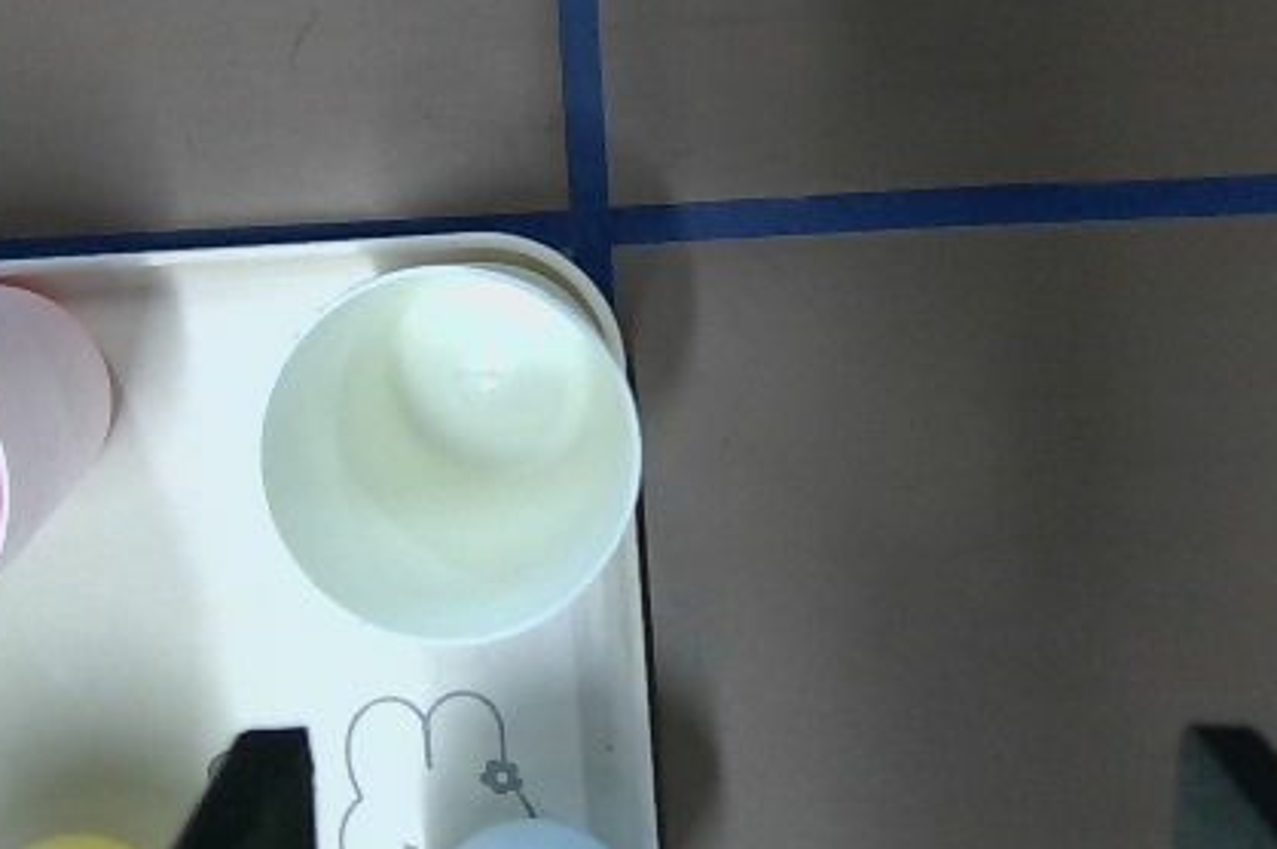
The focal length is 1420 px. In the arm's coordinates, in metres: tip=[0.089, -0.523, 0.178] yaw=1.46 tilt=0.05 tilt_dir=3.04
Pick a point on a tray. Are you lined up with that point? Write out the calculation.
Tray: pixel (157, 624)
Spot straight below the gripper: (705, 418)
Error right in the image ≈ -0.144 m
Error up in the image ≈ -0.051 m
Image right, in the arm's axes = (cos(yaw), sin(yaw)) = (cos(1.46), sin(1.46)) = (0.111, 0.994)
Image up, in the arm's axes = (-sin(yaw), cos(yaw)) = (-0.994, 0.111)
Move = error right × image right + error up × image up = -0.144 × (0.111, 0.994) + (-0.051) × (-0.994, 0.111) = (0.035, -0.149) m
Goal = tip + move = (0.089, -0.523) + (0.035, -0.149) = (0.124, -0.672) m
Distance to move = √(0.035² + (-0.149)²) = 0.153 m
Lined up (within 0.02 m)? 0.153 ≥ 0.02, so no
